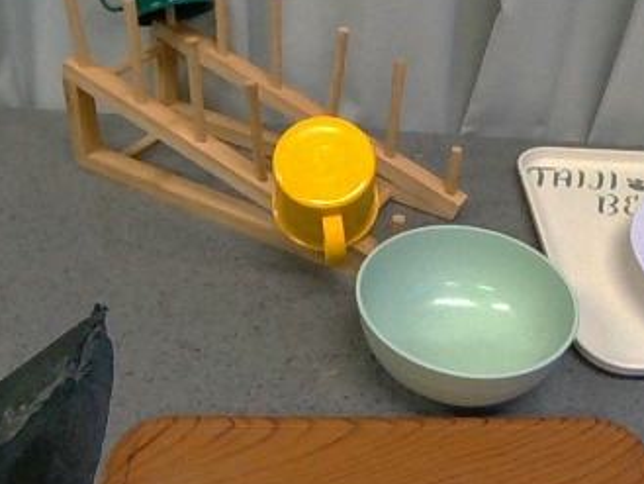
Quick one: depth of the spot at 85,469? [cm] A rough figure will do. 9cm.
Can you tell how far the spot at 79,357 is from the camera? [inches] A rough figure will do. 4in.
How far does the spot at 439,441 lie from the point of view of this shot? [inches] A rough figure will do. 18in.
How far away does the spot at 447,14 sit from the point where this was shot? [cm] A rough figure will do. 68cm.
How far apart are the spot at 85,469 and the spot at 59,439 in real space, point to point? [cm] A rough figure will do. 1cm.
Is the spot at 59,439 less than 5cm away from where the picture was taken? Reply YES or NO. NO.
